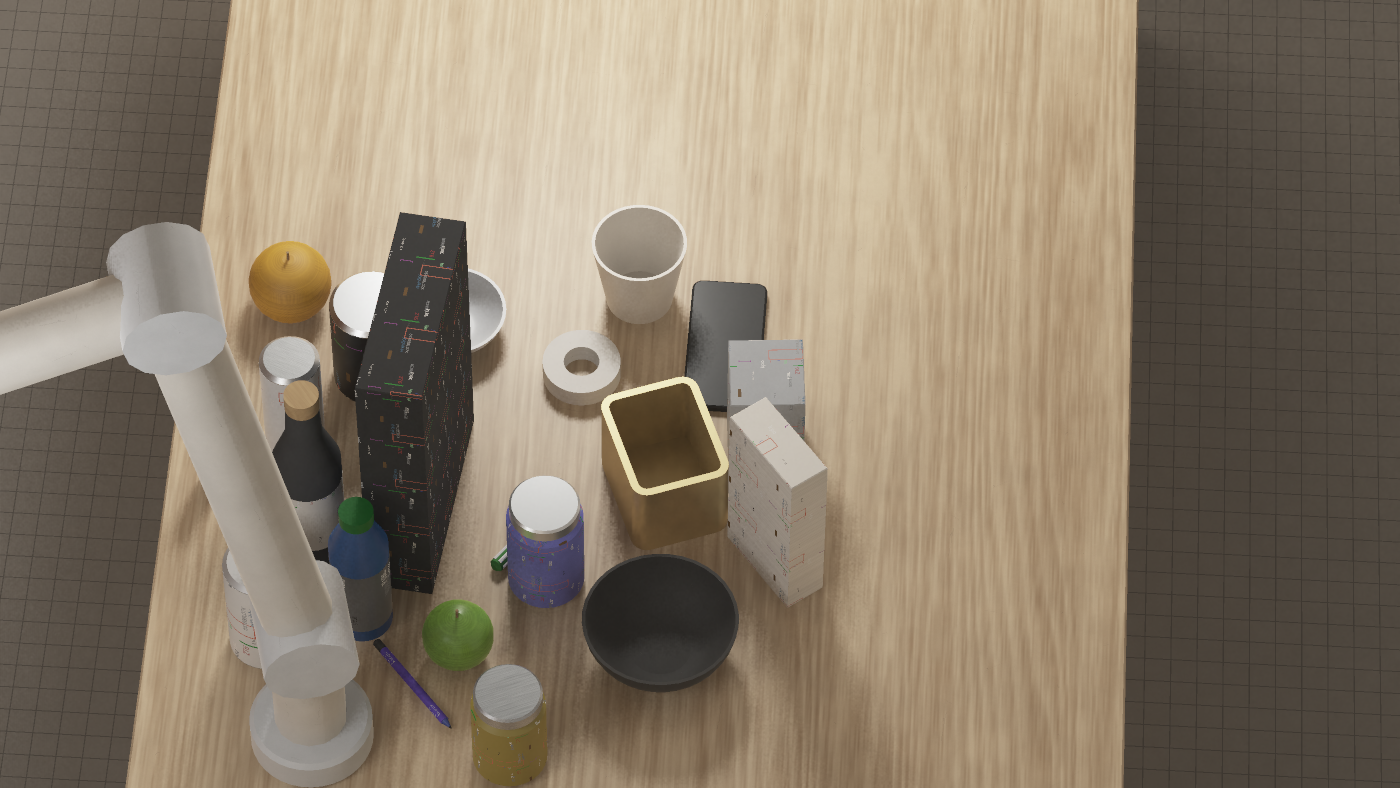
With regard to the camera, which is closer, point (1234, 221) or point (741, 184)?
point (741, 184)

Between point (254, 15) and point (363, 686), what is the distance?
75.6cm

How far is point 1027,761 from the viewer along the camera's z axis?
16.765 feet

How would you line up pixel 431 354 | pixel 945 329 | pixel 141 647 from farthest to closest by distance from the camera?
1. pixel 141 647
2. pixel 945 329
3. pixel 431 354

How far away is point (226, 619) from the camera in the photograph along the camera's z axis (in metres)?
5.19

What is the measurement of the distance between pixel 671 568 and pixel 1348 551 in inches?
42.48

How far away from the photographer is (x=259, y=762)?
5097mm

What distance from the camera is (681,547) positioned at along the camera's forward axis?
5.24 meters

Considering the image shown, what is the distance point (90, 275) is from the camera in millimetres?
6208

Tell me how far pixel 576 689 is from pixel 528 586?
0.10 metres

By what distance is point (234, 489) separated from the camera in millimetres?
4746

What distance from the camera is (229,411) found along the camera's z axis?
4669mm

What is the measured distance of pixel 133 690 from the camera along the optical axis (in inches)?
232.66

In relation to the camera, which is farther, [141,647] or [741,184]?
[141,647]

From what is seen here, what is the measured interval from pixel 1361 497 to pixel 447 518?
121.5 centimetres

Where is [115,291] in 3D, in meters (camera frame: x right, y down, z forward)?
(-0.446, -0.078, 4.555)

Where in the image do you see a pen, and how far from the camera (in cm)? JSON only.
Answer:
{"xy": [411, 682], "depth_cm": 514.3}

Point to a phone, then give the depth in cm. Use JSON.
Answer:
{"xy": [719, 326], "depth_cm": 536.7}

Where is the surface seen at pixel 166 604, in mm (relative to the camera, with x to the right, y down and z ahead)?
(-464, 183, 5197)
